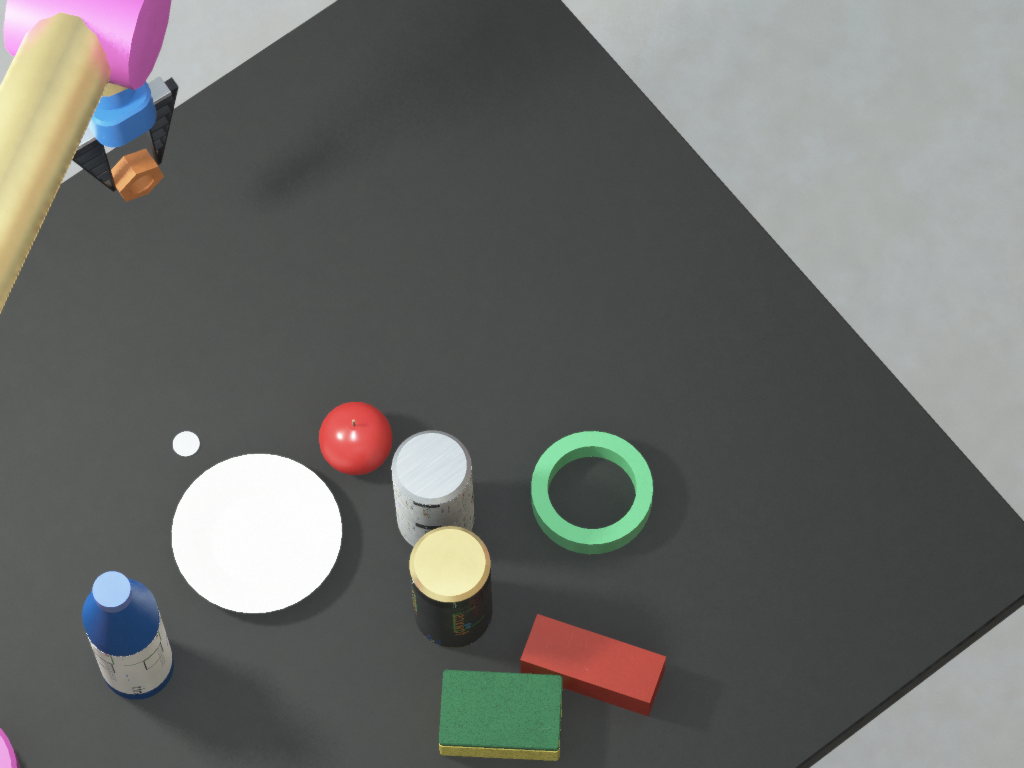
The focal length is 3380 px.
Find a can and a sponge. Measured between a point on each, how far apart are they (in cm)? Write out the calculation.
Can: at (451, 586), depth ≈ 273.7 cm
Sponge: at (500, 715), depth ≈ 278.6 cm
Offset across the image ≈ 11.6 cm
Depth offset = 278.6 - 273.7 = 4.9 cm
Total distance = √(offset across the image² + depth offset²) = √(11.6² + 4.9²) = 12.6 cm
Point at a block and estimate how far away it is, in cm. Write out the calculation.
Position in the image: (594, 664)
Edges: (526, 643), (658, 687)
Span in the image = √((658 - 526)² + (687 - 643)²) = 139 px
Real span ≈ 11.5 cm
Distance = focal length × real span / span in the image = 3380 × 11.5 / 139 = 279.6 cm
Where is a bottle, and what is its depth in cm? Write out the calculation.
Position in the image: (127, 636)
Edges: (92, 646), (162, 623)
Span in the image = √((162 - 92)² + (646 - 623)²) = 74 px
Real span ≈ 5.8 cm
Distance = focal length × real span / span in the image = 3380 × 5.8 / 74 = 264.9 cm
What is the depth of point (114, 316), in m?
2.97
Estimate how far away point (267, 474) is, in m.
2.90
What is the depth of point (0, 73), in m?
4.00
